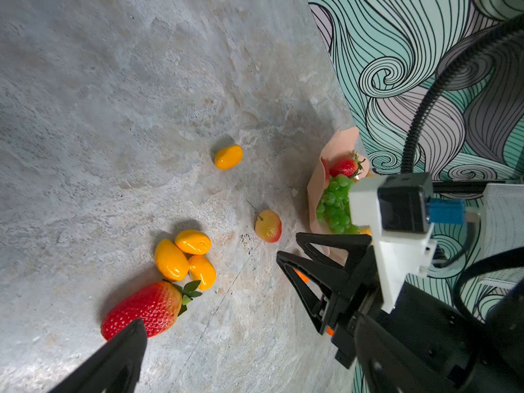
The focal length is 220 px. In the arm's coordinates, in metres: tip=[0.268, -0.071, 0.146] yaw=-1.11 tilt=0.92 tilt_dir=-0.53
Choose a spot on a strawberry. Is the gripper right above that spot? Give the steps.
Strawberry: pixel (157, 305)
Spot straight below the gripper: (127, 264)
Gap right in the picture ≈ 0.012 m
Gap up in the picture ≈ -0.027 m
Picture right, in the arm's axes = (cos(yaw), sin(yaw)) = (cos(-1.11), sin(-1.11)) = (0.445, -0.896)
Picture up, in the arm's axes = (-sin(yaw), cos(yaw)) = (0.896, 0.445)
Move = gap right × picture right + gap up × picture up = 0.012 × (0.445, -0.896) + (-0.027) × (0.896, 0.445) = (-0.019, -0.023) m
Target = tip + move = (0.268, -0.071) + (-0.019, -0.023) = (0.249, -0.094) m
Distance to move = √((-0.019)² + (-0.023)²) = 0.030 m
Lined up (within 0.02 m)? 0.030 ≥ 0.02, so no
